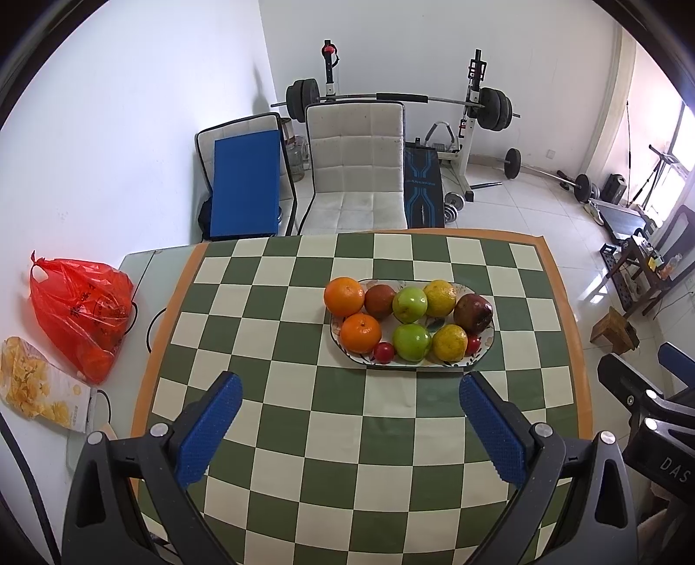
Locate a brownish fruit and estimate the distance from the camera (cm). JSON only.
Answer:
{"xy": [379, 301], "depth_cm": 41.7}

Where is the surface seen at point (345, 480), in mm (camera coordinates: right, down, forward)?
(-6, 271, 320)

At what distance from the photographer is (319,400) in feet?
1.284

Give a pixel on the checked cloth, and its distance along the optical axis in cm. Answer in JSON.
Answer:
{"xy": [304, 435], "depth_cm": 36.2}

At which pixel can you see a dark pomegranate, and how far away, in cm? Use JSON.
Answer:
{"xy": [473, 312], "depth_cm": 38.1}

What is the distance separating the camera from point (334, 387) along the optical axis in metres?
0.403

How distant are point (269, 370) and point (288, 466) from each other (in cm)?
16.3

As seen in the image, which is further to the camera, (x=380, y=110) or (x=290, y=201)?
(x=290, y=201)

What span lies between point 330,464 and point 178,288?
1.631 feet

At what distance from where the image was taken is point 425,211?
4.898ft

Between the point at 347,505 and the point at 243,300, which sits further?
the point at 243,300

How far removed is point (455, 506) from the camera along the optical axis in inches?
11.02

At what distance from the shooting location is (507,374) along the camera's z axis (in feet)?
1.263

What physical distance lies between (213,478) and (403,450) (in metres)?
0.313

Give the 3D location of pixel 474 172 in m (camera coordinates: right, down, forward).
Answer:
(1.109, -1.081, 1.988)

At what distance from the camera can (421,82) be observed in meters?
1.484

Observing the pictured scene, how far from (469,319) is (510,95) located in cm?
228.3

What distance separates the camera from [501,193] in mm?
1814

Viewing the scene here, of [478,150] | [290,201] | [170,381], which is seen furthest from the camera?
[478,150]

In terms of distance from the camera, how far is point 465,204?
5.686 ft

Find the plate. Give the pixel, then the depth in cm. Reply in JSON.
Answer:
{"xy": [488, 343], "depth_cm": 39.2}
